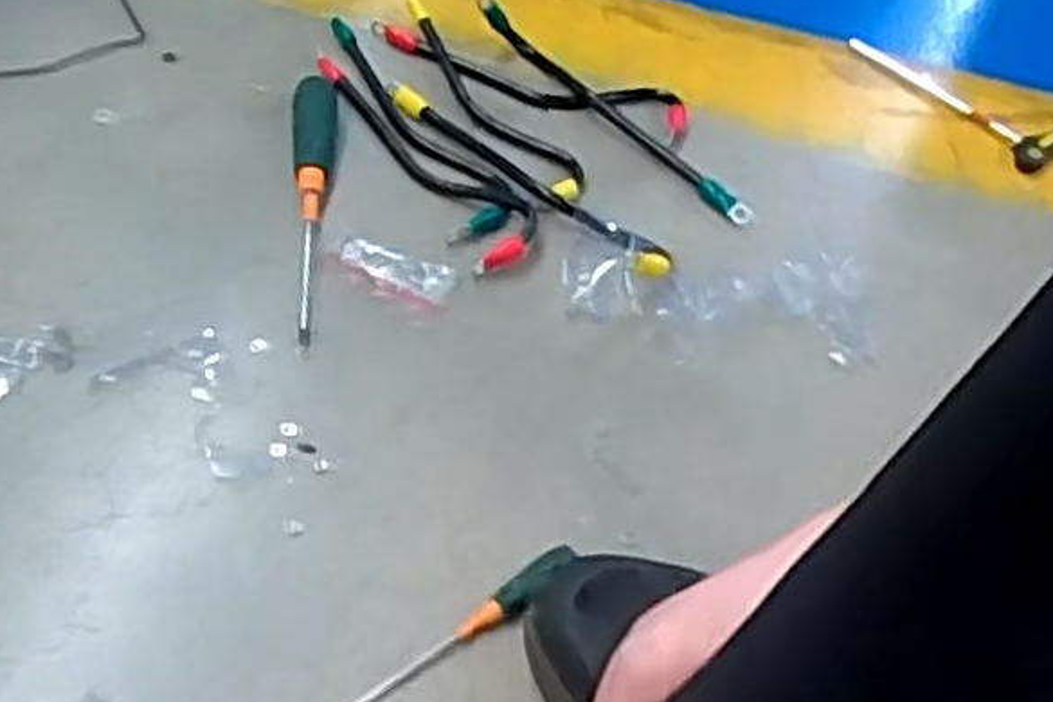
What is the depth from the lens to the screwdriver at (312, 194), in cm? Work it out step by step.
Edge pixels: (311, 74), (311, 343)
True span across the line of sight ≈ 17.8 cm
Apparent span = 343 - 74 = 269 px
Focal length ≈ 1160 px
Depth = focal length · true span / apparent span = 1160 · 17.8 / 269 = 76.8 cm
